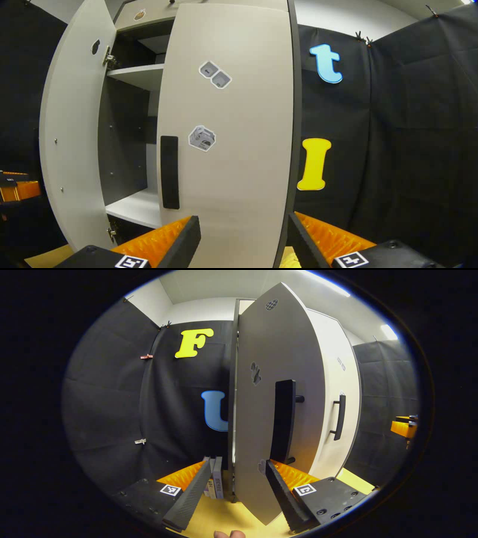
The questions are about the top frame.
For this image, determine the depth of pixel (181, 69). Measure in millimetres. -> 349 mm.
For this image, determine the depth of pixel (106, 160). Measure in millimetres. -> 465 mm.
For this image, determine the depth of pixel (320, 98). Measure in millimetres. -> 947 mm.
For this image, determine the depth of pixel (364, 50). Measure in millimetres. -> 935 mm.
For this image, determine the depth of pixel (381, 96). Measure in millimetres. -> 848 mm.
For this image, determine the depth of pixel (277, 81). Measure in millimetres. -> 349 mm.
